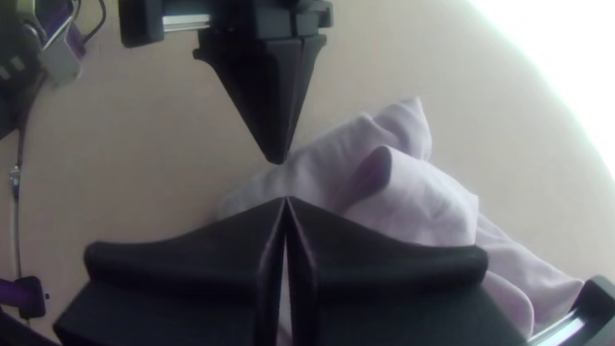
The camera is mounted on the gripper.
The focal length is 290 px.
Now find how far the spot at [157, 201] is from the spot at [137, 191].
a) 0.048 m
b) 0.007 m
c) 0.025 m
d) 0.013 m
c)
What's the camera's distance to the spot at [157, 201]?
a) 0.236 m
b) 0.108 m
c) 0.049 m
a)
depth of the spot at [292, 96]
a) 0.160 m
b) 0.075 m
a)
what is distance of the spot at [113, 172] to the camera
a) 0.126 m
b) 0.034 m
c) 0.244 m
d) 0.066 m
c)
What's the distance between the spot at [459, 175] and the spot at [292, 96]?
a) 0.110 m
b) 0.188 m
b)
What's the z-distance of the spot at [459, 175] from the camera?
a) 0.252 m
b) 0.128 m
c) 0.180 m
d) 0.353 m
a)
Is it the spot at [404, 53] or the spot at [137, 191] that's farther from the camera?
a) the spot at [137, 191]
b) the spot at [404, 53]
b)
